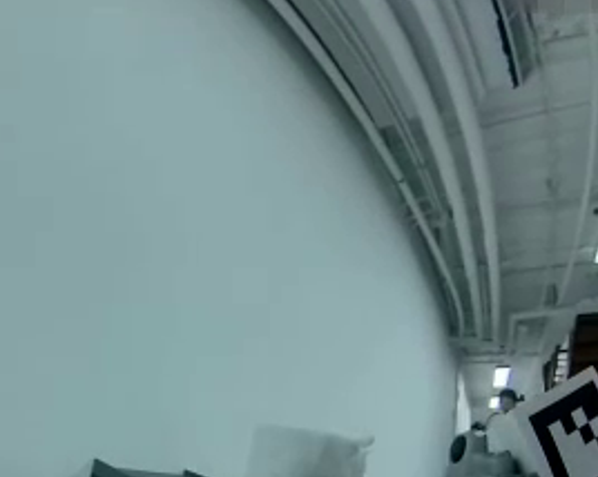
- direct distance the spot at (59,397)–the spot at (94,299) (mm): 144
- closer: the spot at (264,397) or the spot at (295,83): spot at (264,397)
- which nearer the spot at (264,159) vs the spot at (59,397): spot at (59,397)
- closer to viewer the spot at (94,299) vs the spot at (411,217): spot at (94,299)
